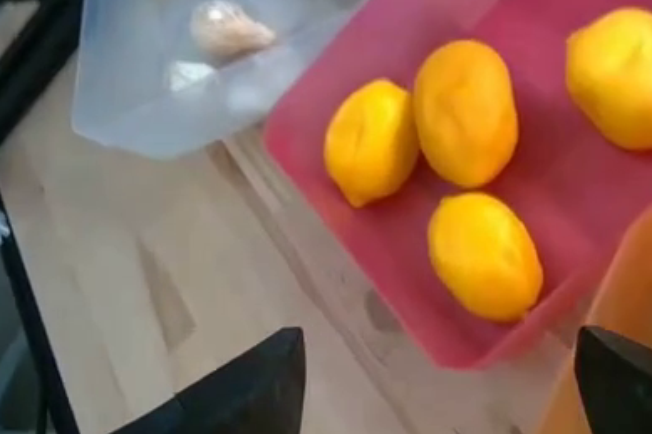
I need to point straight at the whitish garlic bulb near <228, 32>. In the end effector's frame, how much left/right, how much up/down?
Left by 139mm and up by 71mm.
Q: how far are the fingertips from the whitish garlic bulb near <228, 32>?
Approx. 372mm.
